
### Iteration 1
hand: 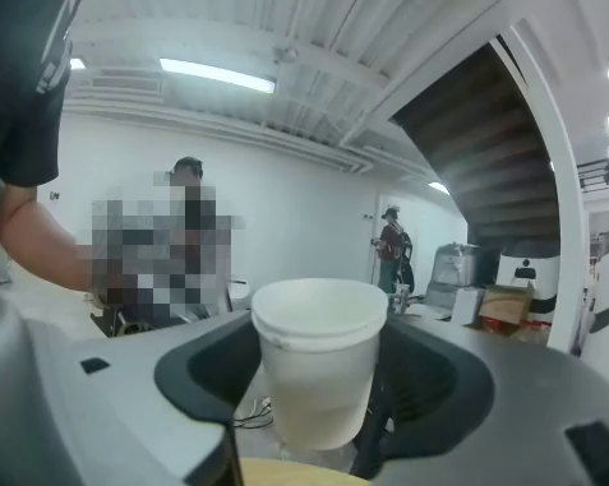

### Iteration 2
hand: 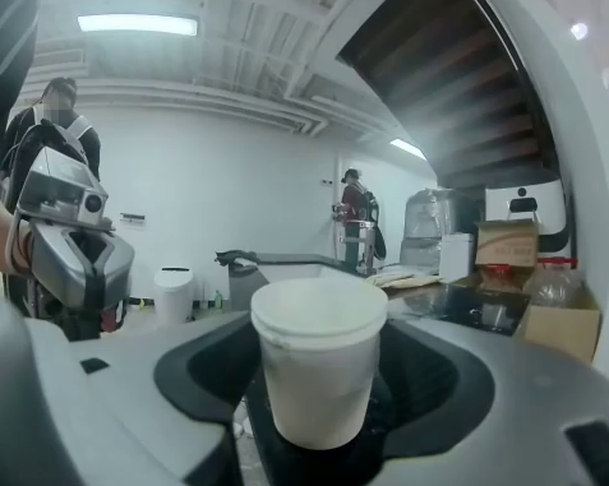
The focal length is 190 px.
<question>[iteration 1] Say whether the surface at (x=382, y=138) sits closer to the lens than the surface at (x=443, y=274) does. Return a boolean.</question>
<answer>False</answer>
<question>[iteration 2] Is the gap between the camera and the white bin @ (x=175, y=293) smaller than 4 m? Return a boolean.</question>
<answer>True</answer>
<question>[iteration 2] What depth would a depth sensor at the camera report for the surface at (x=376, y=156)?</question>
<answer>~3.27 m</answer>
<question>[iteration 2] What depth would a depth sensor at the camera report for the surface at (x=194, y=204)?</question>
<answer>~2.20 m</answer>
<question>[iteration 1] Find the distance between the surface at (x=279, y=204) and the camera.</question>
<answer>~2.86 m</answer>
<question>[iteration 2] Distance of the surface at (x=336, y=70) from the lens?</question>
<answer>~1.53 m</answer>
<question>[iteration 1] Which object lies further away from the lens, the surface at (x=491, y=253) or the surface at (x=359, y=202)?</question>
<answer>The surface at (x=359, y=202)</answer>
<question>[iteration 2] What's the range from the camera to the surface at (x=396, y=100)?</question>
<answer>~1.55 m</answer>
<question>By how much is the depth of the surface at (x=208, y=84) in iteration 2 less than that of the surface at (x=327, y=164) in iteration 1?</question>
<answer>1.08 m</answer>
